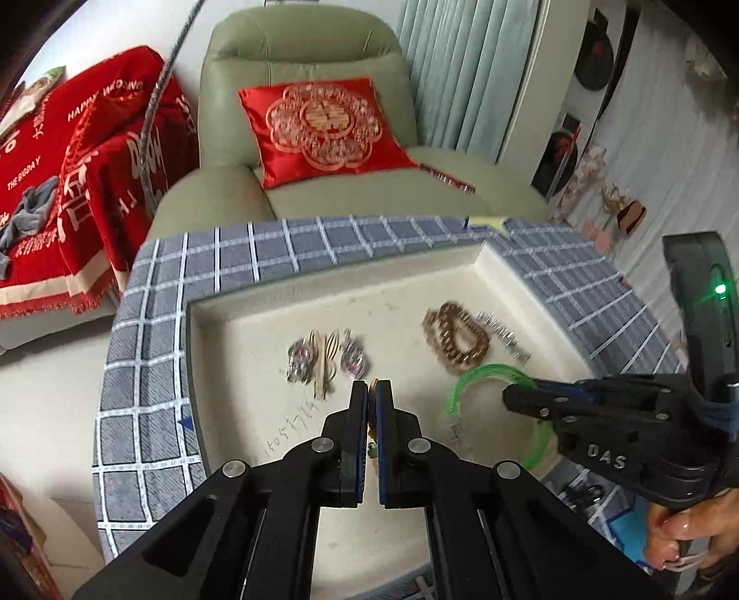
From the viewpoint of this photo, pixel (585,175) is 1407 mm away.
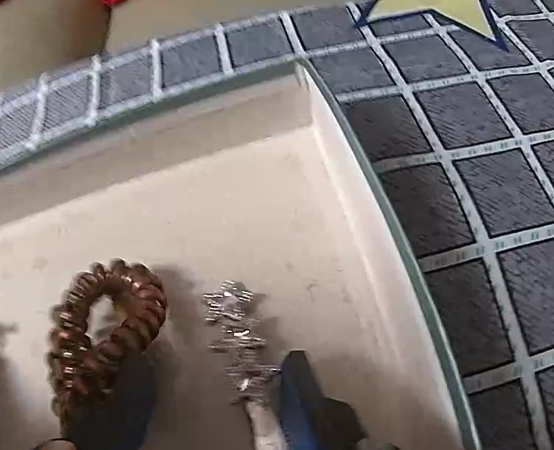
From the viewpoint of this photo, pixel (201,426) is 127 mm away.
